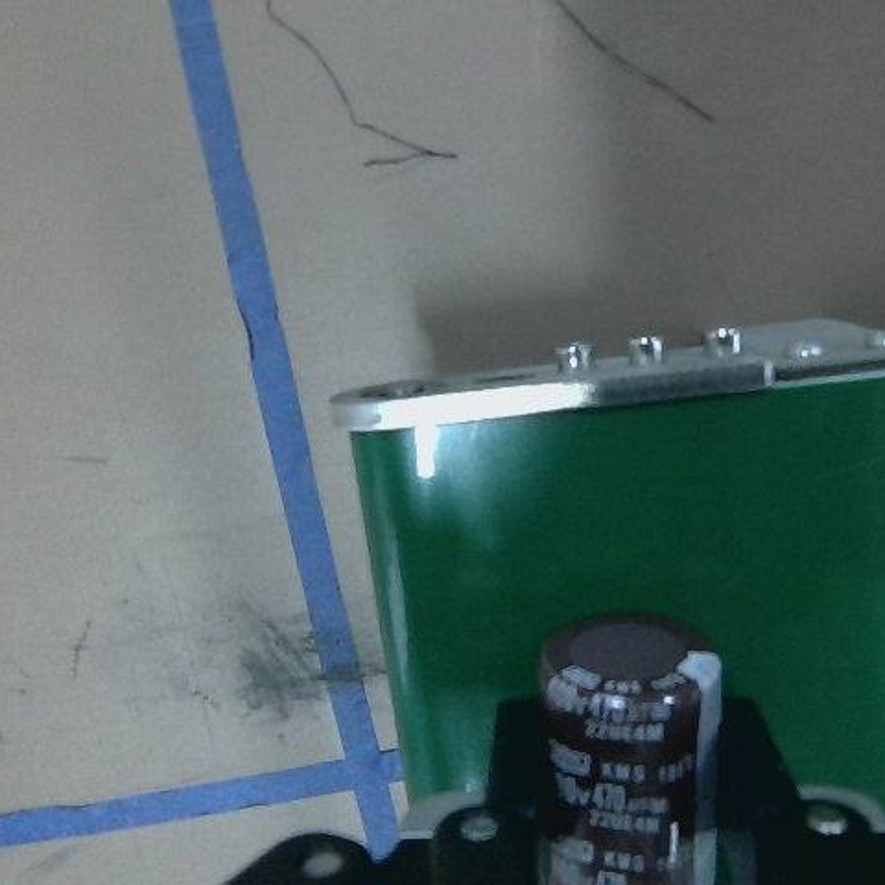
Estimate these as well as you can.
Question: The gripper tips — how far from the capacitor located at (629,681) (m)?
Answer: Something like 0.03 m.

